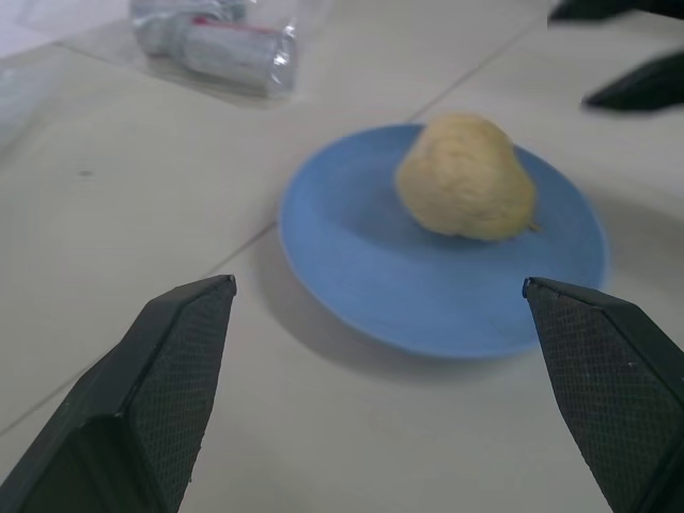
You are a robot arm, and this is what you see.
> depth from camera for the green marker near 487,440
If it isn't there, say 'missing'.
missing
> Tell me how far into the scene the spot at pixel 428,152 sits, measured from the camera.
It's 23.3 centimeters away.
